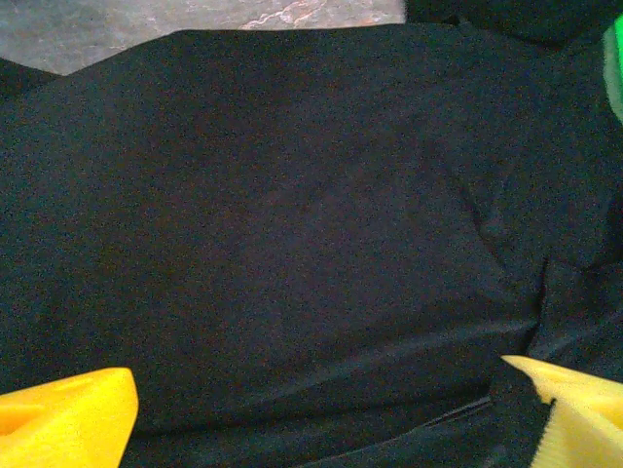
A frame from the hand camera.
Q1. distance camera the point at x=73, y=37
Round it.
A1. approximately 24 centimetres

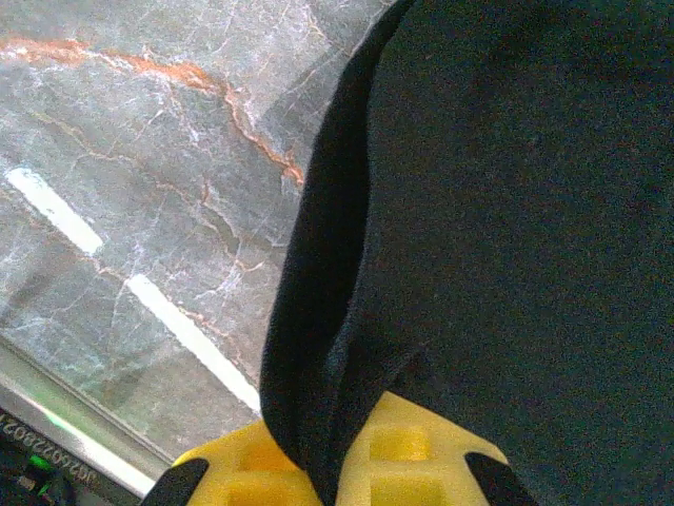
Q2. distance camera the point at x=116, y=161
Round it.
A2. approximately 14 centimetres

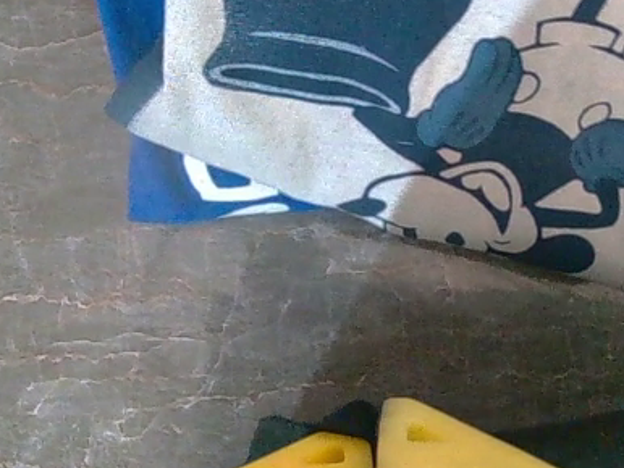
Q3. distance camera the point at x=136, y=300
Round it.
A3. approximately 24 centimetres

